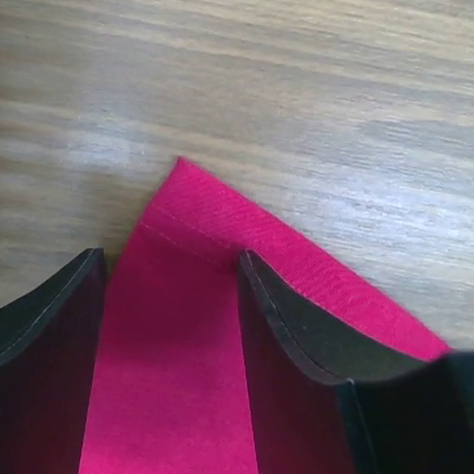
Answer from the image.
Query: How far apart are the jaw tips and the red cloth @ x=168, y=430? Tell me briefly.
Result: Right now, the red cloth @ x=168, y=430 is 5.6 cm from the gripper tips.
